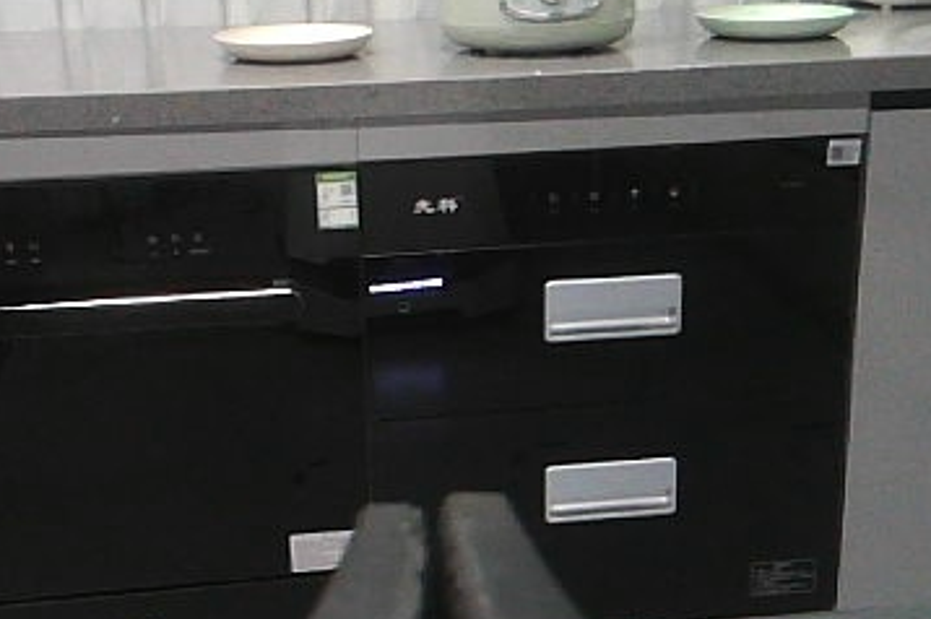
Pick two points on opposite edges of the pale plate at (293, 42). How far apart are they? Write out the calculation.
Actual size ≈ 17.3 cm
Opposite edges: (219, 42), (365, 42)
Size in the image = 365 − 219 = 146 px
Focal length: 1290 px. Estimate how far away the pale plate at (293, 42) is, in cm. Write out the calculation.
Distance from the camera = focal length × actual size / size in the image = 1290 × 17.3 / 146 = 152.9 cm
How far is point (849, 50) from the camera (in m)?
1.542
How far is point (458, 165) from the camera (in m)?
1.433
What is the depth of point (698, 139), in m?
1.464
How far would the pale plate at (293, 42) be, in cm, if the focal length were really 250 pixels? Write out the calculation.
Distance from the camera = focal length × actual size / size in the image = 250 × 17.3 / 146 = 29.6 cm
